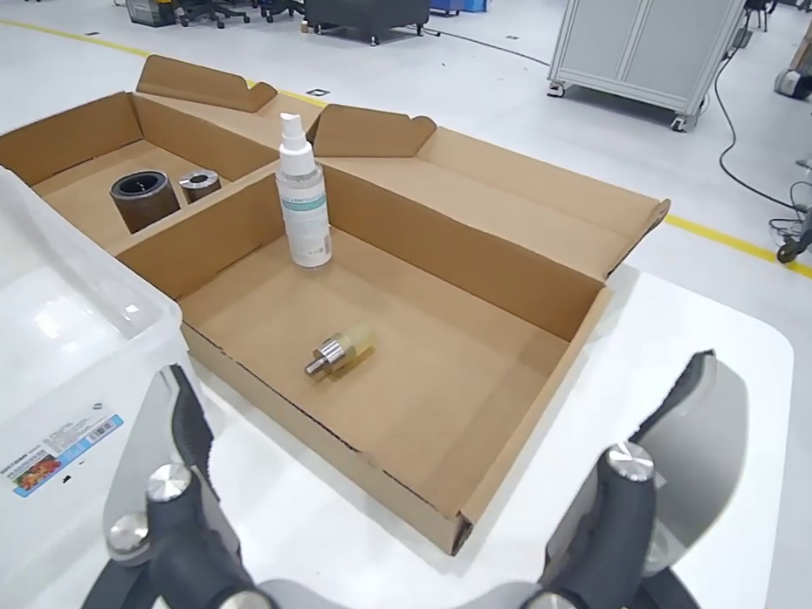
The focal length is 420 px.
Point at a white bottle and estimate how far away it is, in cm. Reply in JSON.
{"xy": [302, 193], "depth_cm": 35.1}
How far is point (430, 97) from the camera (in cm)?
260.3
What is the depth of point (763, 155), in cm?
230.7
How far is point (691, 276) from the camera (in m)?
1.50
